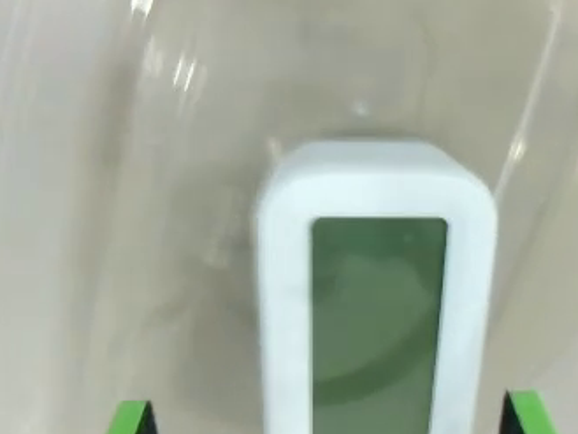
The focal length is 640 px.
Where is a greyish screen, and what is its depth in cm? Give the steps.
Pixel: (376, 332)
Edge pixels: (311, 359), (436, 359)
Size in pixels = 436 - 311 = 125 px
Actual size ≈ 4.0 cm
Depth = focal length * actual size / size in pixels = 640 * 4.0 / 125 = 20.5 cm
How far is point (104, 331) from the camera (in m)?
0.247
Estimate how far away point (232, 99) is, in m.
0.216
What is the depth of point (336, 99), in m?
0.217
